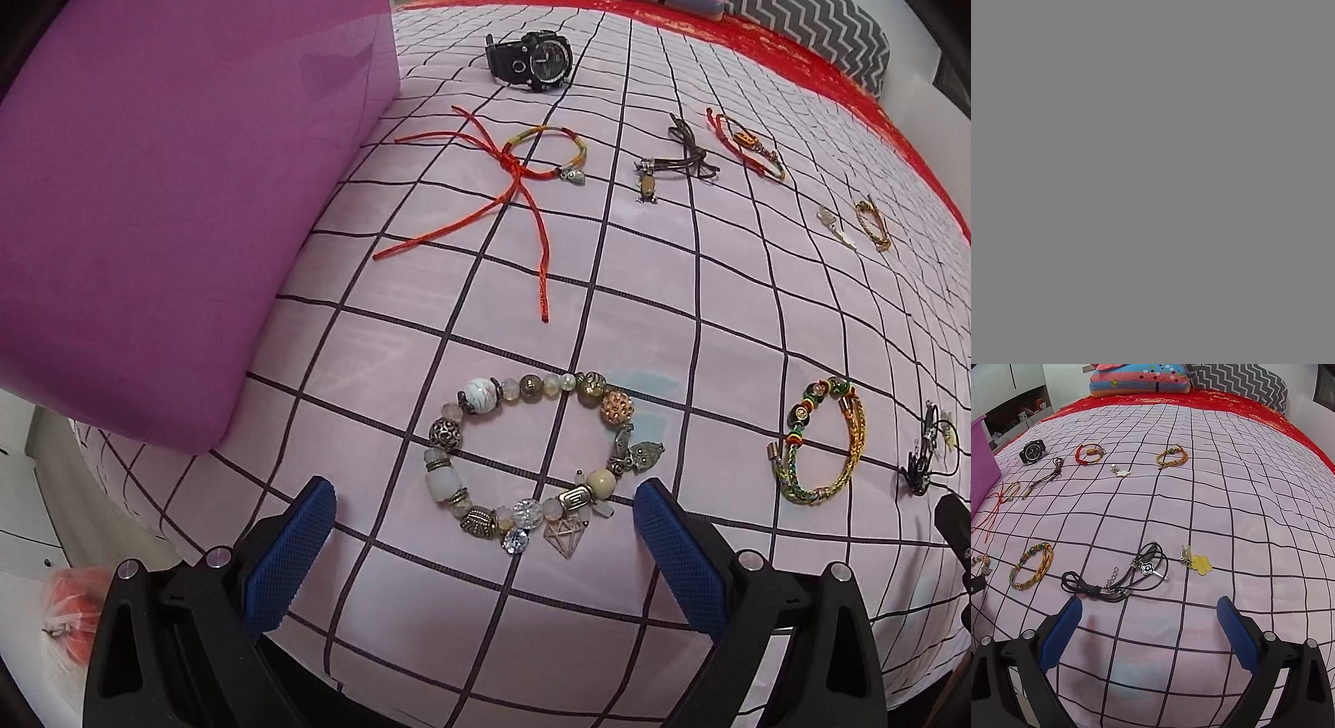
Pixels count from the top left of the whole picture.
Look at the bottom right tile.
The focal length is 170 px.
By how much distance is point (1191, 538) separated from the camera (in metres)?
0.167

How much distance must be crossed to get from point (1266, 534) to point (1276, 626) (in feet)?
0.336

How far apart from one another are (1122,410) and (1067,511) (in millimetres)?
517

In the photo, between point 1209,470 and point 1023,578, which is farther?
point 1209,470

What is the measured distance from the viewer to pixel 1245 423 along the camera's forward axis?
432 millimetres

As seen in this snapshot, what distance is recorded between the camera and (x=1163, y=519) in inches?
7.00

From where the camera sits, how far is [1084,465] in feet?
0.821

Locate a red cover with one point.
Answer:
[1316,448]

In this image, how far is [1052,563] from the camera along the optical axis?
152mm

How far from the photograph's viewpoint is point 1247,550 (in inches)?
6.27

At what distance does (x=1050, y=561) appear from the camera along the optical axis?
0.494 ft

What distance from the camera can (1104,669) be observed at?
0.104m

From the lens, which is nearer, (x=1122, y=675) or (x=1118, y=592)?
(x=1122, y=675)

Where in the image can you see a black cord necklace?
(1091, 590)

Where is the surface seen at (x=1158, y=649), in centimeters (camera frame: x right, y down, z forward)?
(0.4, 7.8, 11.3)

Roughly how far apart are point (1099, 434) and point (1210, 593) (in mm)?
393

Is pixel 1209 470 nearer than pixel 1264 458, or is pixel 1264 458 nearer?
pixel 1209 470

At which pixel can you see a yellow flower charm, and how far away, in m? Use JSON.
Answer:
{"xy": [1200, 563], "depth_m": 0.153}

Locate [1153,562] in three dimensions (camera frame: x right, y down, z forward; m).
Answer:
(0.000, 0.015, 0.153)

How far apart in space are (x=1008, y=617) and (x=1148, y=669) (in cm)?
14.9
